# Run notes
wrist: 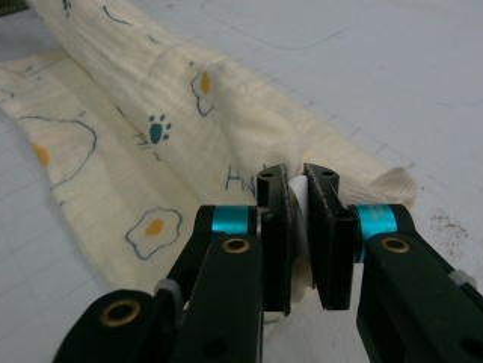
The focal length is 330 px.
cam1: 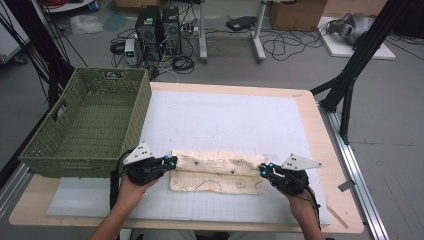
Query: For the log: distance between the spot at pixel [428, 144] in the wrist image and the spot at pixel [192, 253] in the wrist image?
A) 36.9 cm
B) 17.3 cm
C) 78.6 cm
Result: B)
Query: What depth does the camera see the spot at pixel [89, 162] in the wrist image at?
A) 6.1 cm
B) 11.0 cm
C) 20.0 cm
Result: C)
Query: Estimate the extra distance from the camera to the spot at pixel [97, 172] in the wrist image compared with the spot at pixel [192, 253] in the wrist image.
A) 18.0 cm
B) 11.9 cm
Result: B)
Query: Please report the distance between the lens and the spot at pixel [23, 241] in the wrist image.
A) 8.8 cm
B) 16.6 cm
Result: B)
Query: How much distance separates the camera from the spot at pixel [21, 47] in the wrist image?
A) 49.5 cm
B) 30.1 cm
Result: B)
